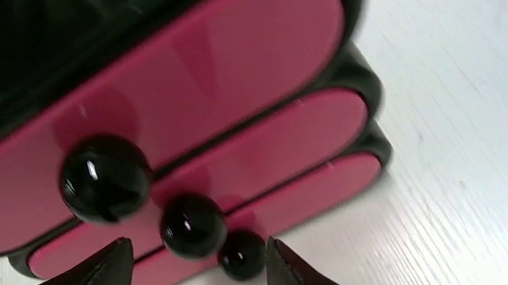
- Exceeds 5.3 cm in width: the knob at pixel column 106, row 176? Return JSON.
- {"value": false}
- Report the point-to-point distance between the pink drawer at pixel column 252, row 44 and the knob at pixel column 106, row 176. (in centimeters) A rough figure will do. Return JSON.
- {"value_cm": 6}
